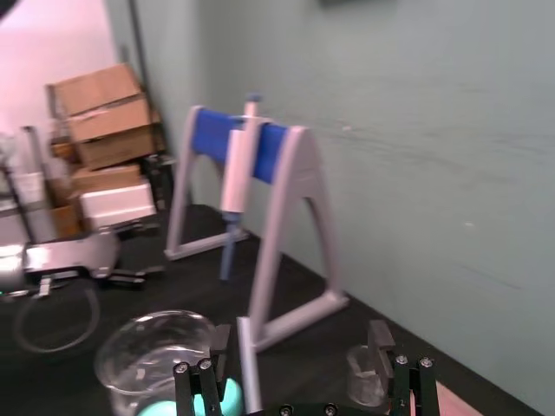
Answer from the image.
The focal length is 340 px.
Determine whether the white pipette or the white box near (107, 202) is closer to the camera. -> the white pipette
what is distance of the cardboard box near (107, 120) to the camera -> 162.5 cm
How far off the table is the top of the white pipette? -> 29.0 cm
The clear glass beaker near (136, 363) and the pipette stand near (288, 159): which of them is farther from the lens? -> the pipette stand
